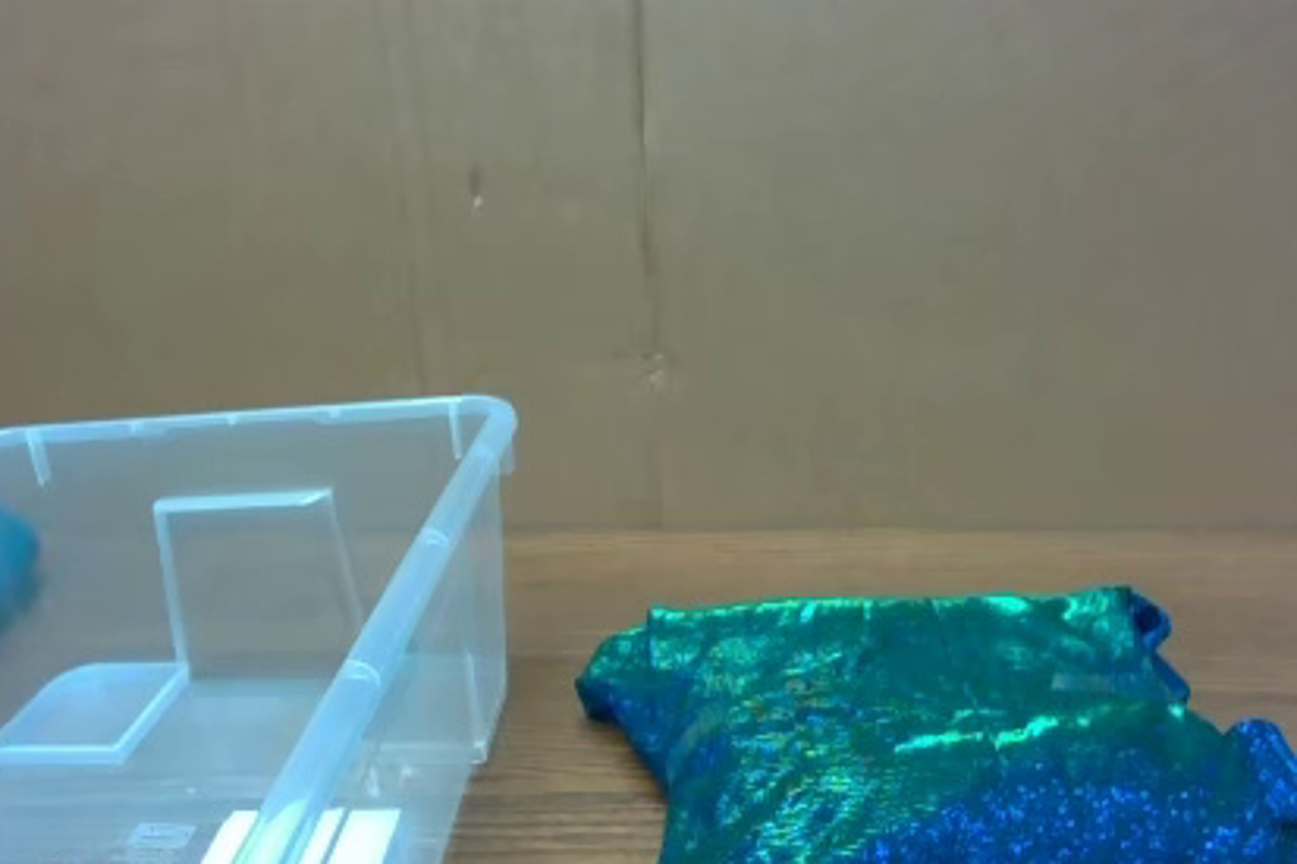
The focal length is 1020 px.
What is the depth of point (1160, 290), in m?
0.531
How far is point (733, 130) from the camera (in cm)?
55.1
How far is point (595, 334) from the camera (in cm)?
61.3
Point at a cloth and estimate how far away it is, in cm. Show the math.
Location: (921, 752)
Edges: (666, 797), (1296, 766)
Size in pixels = sqrt((1296 - 666)^2 + (797 - 766)^2) = 631 px
True size: about 19.9 cm
Depth = focal length * true size / size in pixels = 1020 * 19.9 / 631 = 32.2 cm
